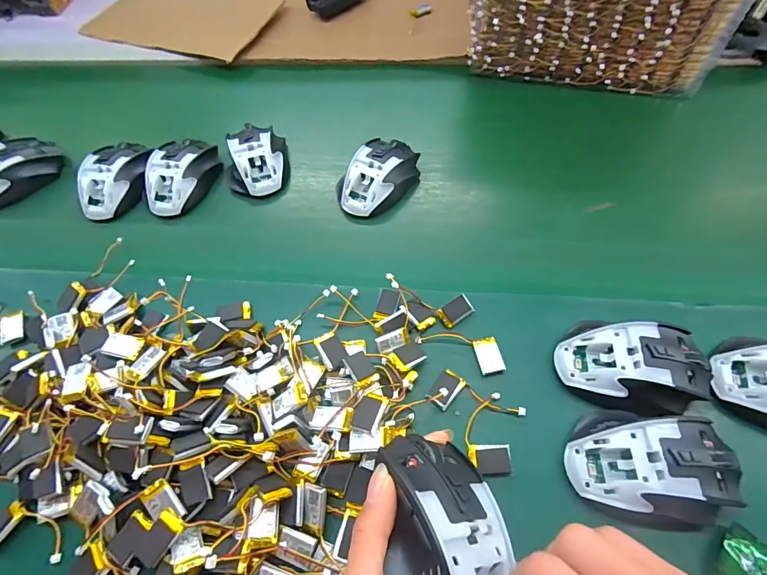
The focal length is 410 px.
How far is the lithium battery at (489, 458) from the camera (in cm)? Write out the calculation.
Edges: (468, 456), (510, 456)
Real span ≈ 3.3 cm
Apparent span = 510 − 468 = 42 px
Distance from the camera = focal length × real span / apparent span = 410 × 3.3 / 42 = 32.2 cm
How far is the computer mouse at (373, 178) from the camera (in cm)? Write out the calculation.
Edges: (339, 180), (419, 180)
Real span ≈ 9.4 cm
Apparent span = 419 − 339 = 80 px
Distance from the camera = focal length × real span / apparent span = 410 × 9.4 / 80 = 48.2 cm
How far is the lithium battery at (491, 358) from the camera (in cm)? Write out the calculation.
Edges: (482, 338), (495, 374)
Real span ≈ 3.3 cm
Apparent span = √((495 − 482)² + (374 − 338)²) = 38 px
Distance from the camera = focal length × real span / apparent span = 410 × 3.3 / 38 = 35.6 cm
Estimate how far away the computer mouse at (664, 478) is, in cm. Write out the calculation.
Edges: (562, 464), (741, 477)
Real span ≈ 13.0 cm
Apparent span = √((741 − 562)² + (477 − 464)²) = 179 px
Distance from the camera = focal length × real span / apparent span = 410 × 13.0 / 179 = 29.8 cm
